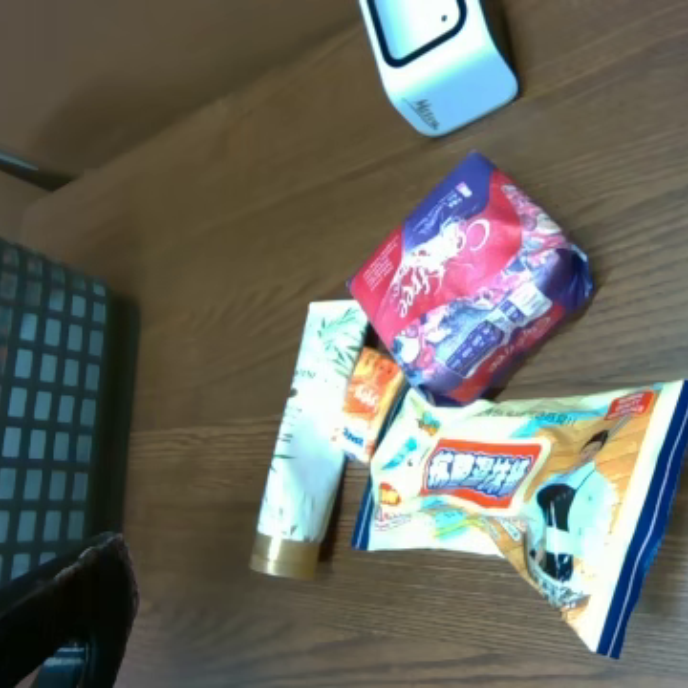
How far do I shift left or right to line up with the snack bag at column 522, row 480 in mm?
Answer:
48 mm right
Give the along-axis distance from the fingertip plane to the snack bag at column 522, row 480. Give it in mm.
Answer:
roughly 199 mm
How far should the hand move laterally to line up with the Pantene tube in mm?
Answer:
92 mm left
